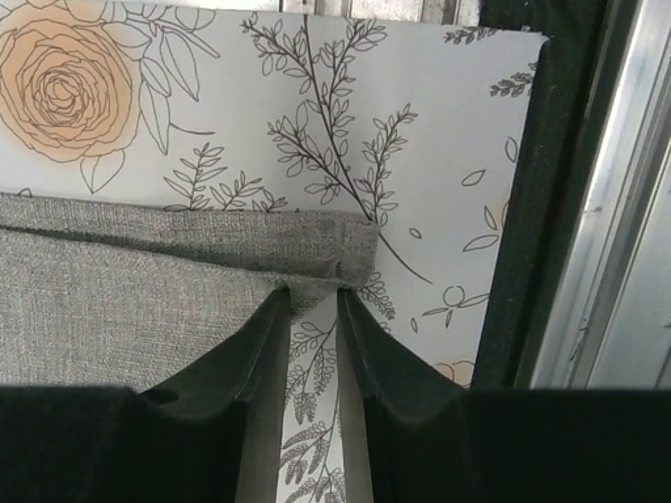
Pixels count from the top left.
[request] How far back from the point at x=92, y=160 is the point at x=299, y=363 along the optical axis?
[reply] 1.0 inches
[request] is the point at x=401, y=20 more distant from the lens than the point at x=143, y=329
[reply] no
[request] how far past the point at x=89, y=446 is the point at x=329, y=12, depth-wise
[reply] 3.9 inches
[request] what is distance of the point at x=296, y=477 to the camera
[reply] 7.2 inches
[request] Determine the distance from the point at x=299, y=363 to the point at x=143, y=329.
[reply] 2.0 inches
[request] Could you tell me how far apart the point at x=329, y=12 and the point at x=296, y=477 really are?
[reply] 6.0 inches
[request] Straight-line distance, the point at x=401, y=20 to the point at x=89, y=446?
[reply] 5.0 inches
